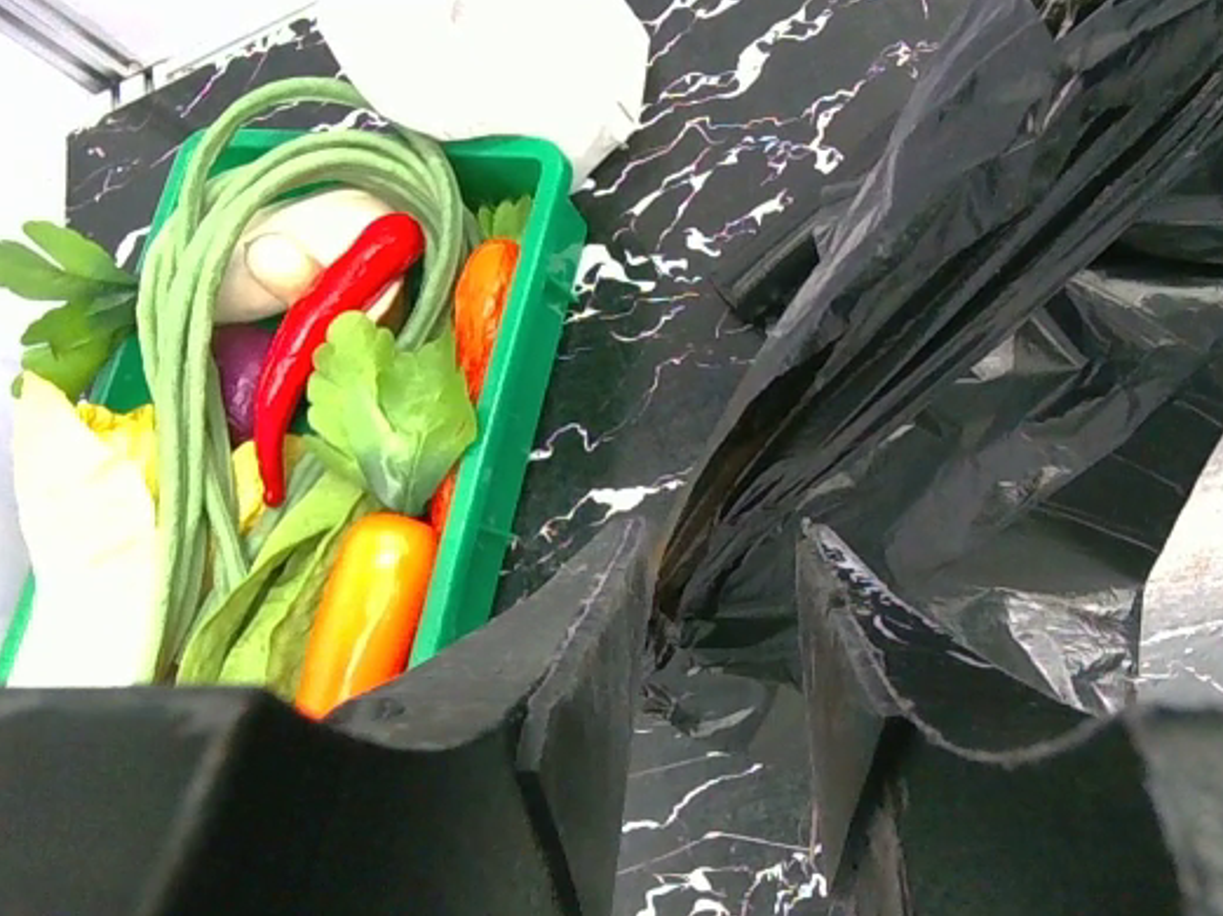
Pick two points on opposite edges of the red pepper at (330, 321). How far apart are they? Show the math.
Actual size ≈ 13.6 cm
Opposite edges: (256, 455), (391, 215)
Size in the image = √((391 − 256)² + (455 − 215)²) = 275 px
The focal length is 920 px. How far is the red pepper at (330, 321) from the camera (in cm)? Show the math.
Depth = focal length × actual size ÷ size in the image = 920 × 13.6 ÷ 275 = 45.5 cm
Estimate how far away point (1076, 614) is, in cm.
37.6
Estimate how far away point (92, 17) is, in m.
0.643
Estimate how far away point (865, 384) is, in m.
0.137
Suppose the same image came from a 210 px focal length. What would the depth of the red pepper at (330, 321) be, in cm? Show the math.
Depth = focal length × actual size ÷ size in the image = 210 × 13.6 ÷ 275 = 10.4 cm
